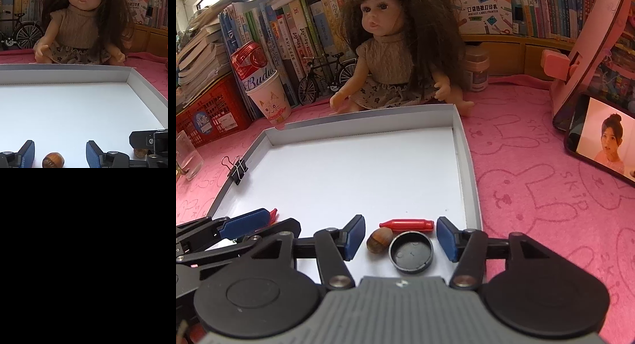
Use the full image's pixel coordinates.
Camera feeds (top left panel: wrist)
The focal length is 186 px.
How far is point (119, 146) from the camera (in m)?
0.212
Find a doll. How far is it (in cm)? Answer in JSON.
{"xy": [83, 25], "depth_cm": 34.4}
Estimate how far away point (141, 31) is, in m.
0.468
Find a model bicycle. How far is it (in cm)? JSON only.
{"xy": [7, 35], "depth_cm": 39.6}
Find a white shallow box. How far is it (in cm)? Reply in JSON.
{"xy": [152, 95], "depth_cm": 27.9}
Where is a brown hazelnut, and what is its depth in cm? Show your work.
Position in the image: (53, 162)
Edges: (42, 163), (64, 163)
Span in the image = 64 − 42 = 22 px
Physical span ≈ 2.1 cm
Distance from the camera = focal length × physical span / span in the image = 186 × 2.1 / 22 = 17.8 cm
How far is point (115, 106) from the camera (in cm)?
27.9
